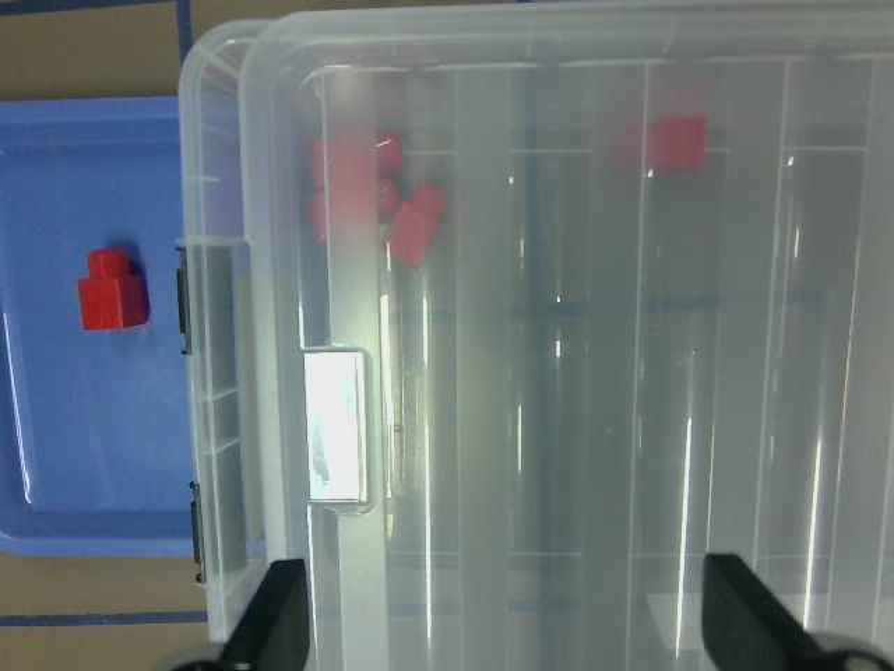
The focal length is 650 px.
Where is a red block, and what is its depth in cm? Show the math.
Position in the image: (113, 292)
Edge pixels: (107, 250), (116, 329)
Apparent size = sqrt((116 - 107)^2 + (329 - 250)^2) = 80 px
True size: about 5.7 cm
Distance = focal length * true size / apparent size = 650 * 5.7 / 80 = 46.3 cm
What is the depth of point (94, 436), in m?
0.506
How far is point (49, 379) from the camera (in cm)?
49.8
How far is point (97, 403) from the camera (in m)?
0.501
